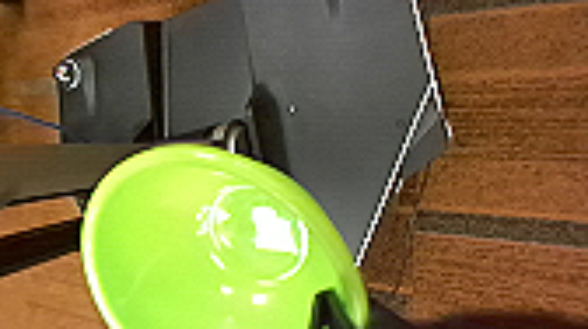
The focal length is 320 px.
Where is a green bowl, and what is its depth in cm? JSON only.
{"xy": [218, 236], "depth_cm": 16.3}
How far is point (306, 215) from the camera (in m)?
0.117
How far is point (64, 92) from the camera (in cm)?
60.2
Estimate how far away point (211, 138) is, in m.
0.421
